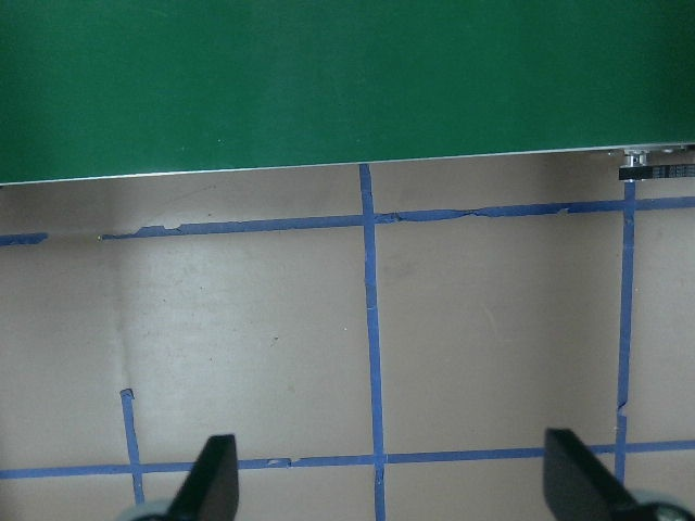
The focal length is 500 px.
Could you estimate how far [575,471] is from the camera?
12.5 centimetres

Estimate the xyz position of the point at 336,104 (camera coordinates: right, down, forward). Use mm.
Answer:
(-12, -117, 379)

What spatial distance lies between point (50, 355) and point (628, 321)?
561 millimetres

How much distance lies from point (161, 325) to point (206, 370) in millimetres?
63

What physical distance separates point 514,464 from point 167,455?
13.72 inches

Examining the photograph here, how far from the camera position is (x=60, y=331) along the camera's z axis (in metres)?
0.489

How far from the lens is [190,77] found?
378 millimetres

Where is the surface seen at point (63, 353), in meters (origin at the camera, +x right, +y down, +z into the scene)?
(-0.284, 0.092, 0.493)

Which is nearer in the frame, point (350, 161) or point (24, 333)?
point (350, 161)

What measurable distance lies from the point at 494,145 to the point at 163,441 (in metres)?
0.420

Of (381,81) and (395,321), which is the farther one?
(395,321)

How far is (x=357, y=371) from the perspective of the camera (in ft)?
1.606

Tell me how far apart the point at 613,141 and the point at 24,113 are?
1.479 feet

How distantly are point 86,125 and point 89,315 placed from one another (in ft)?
0.635

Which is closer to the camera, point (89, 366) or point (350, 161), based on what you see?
point (350, 161)

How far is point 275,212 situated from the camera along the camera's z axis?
0.467 m

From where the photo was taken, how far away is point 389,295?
0.477 metres

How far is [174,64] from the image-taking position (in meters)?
0.377

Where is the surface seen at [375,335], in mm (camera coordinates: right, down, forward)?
(22, 73, 484)

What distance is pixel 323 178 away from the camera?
0.461m

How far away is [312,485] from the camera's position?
50.9 cm
